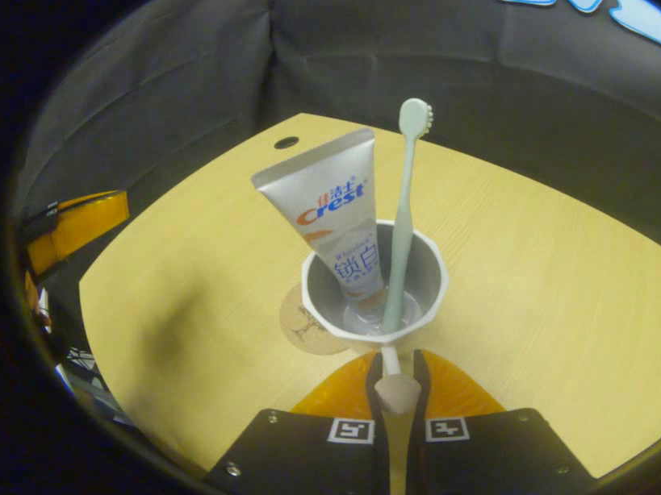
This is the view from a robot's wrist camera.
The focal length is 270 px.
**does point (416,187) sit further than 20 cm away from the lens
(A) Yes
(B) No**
(A) Yes

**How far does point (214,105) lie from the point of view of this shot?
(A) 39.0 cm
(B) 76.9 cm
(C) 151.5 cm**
(B) 76.9 cm

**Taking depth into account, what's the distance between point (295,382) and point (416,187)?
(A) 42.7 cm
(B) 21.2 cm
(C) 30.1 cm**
(C) 30.1 cm

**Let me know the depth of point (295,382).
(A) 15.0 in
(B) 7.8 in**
(B) 7.8 in

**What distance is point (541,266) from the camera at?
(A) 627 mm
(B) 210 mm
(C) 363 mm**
(B) 210 mm

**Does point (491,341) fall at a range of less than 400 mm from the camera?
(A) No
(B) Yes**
(B) Yes

